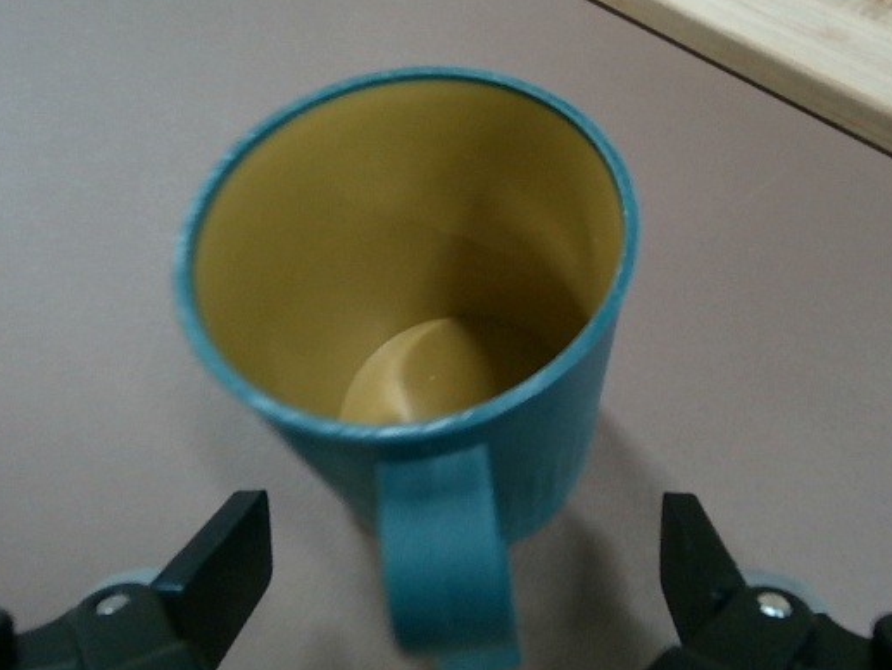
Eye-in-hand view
distance, fingertips to the cup ... 2.9 inches
distance, fingertips to the handle near (x=446, y=568) ... 2.5 inches
